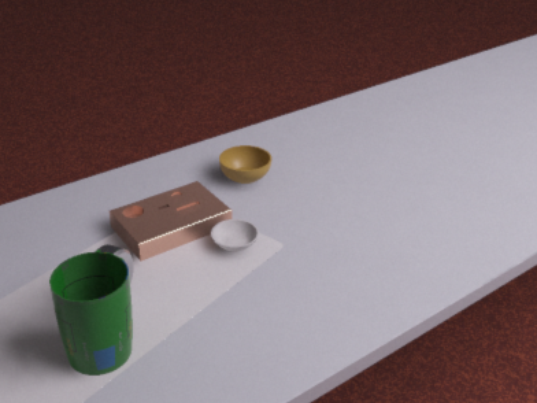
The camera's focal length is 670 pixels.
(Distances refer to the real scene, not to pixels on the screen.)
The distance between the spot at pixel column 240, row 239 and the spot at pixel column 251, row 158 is 9.5 inches.
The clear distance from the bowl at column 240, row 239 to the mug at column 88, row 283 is 7.1 inches.
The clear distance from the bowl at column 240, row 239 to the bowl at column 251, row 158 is 4.8 inches.
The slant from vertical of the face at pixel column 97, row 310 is 0°.
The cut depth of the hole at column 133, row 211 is 0.7 inches.
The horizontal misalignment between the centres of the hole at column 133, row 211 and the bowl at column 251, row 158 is 9.7 inches.
